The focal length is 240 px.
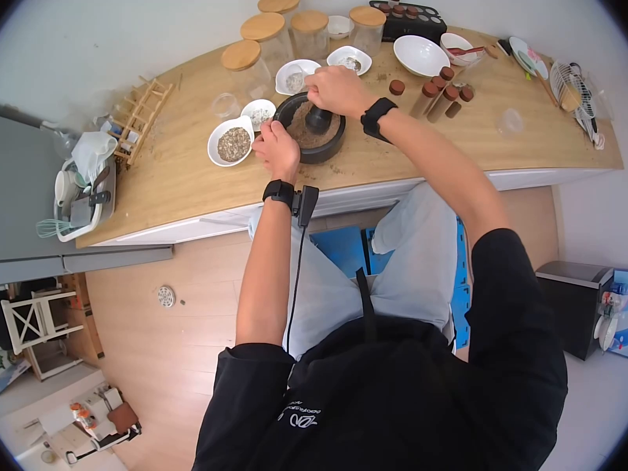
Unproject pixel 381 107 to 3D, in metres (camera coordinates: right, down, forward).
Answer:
(0.101, -0.189, 0.311)

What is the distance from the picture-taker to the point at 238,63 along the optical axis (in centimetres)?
36.4

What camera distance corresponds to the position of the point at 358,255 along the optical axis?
1116 mm

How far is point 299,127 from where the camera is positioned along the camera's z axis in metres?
0.459

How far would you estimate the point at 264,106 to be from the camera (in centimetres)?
51.3

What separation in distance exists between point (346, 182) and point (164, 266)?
139.5 centimetres

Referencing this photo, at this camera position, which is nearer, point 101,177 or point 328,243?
point 101,177

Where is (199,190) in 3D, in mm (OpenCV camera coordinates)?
(-275, -109, 529)

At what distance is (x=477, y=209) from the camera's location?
24.5 centimetres

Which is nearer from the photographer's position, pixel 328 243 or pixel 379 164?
pixel 379 164

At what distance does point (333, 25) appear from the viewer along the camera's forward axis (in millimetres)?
484

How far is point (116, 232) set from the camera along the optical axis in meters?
0.554

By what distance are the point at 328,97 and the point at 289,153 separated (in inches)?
4.52

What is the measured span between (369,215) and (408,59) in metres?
0.858

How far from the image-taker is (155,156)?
1.801ft

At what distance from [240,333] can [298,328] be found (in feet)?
0.802

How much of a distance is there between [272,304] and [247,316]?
37 mm

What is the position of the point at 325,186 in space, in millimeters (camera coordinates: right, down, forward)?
(25, -102, 503)

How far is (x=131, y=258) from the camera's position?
1350 millimetres

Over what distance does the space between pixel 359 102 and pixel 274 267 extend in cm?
27.5
